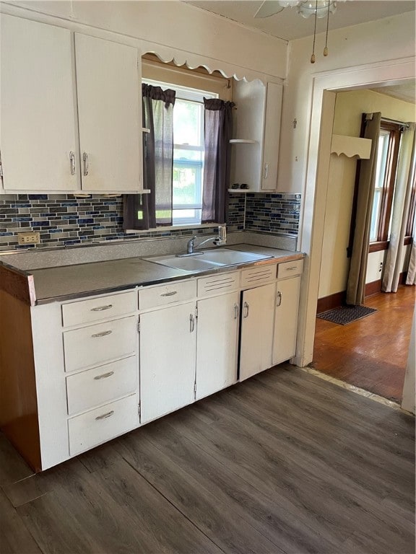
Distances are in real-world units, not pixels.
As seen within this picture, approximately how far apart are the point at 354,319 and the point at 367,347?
730mm

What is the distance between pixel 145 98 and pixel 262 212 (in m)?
1.31

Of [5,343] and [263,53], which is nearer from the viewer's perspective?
[5,343]

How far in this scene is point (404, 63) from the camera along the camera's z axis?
247cm

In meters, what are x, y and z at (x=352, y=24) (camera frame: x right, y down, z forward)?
(0.92, -1.61, 2.63)

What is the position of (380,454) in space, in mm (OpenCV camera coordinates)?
(969, 994, 2307)

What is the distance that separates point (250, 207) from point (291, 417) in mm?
1776

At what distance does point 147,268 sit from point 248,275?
70 centimetres

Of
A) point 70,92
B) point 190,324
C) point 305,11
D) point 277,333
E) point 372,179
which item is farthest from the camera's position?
point 372,179

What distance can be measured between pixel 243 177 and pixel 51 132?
1.64 metres

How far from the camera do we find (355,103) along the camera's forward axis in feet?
14.3

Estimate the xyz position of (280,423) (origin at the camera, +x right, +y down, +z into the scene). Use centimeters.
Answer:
(45, 91, 255)

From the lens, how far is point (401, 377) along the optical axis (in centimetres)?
318

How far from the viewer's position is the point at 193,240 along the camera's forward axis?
305 cm

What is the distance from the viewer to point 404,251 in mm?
5742

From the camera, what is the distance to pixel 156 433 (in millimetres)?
2436

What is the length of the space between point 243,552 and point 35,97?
87.7 inches

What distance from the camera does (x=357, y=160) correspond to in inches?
179

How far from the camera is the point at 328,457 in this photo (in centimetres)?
226

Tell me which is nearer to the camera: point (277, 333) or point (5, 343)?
point (5, 343)

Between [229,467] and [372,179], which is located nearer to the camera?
[229,467]

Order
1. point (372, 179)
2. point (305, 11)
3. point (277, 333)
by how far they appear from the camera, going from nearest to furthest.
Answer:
point (305, 11) < point (277, 333) < point (372, 179)

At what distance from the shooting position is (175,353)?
96.7 inches
